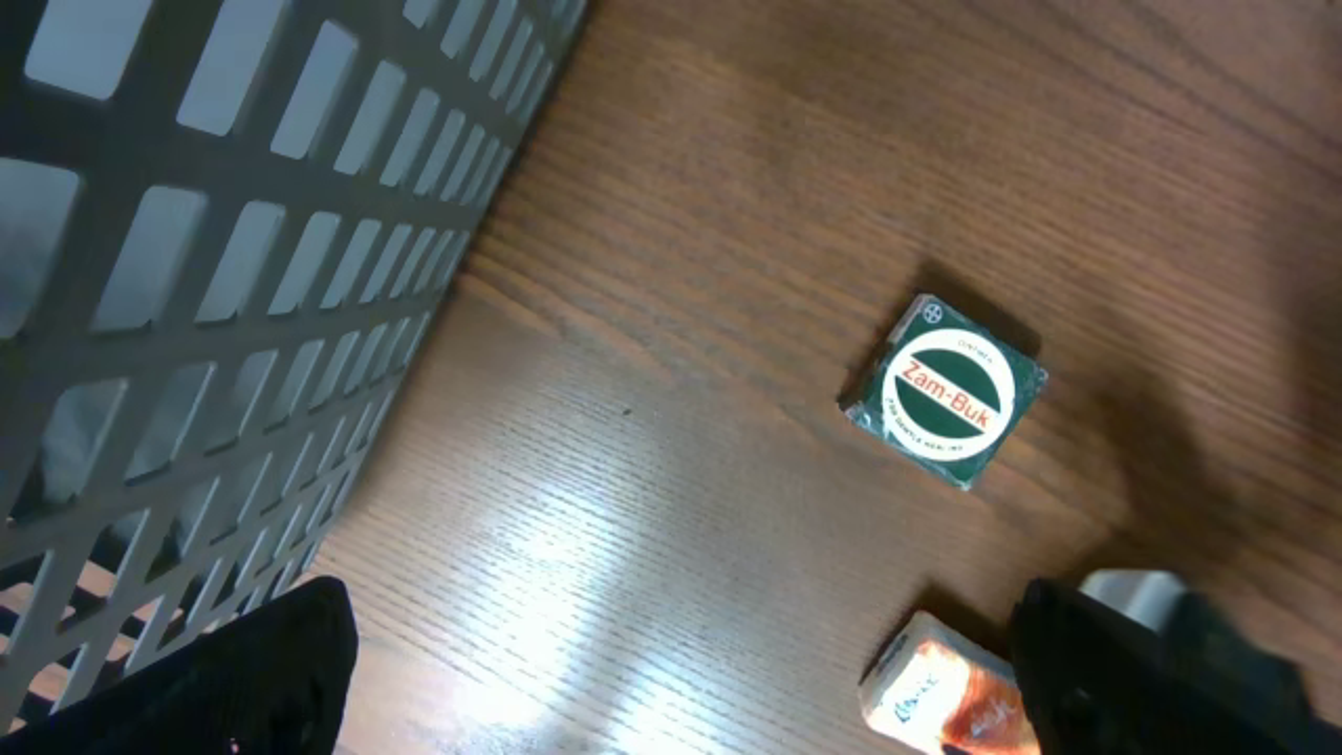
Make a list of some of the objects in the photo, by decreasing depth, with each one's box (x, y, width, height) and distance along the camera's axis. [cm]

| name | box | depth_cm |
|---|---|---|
| white and orange package | [860, 612, 180, 143] | 29.8 |
| green Zam-Buk box | [843, 294, 203, 195] | 28.7 |
| gray plastic basket | [0, 0, 585, 726] | 13.2 |

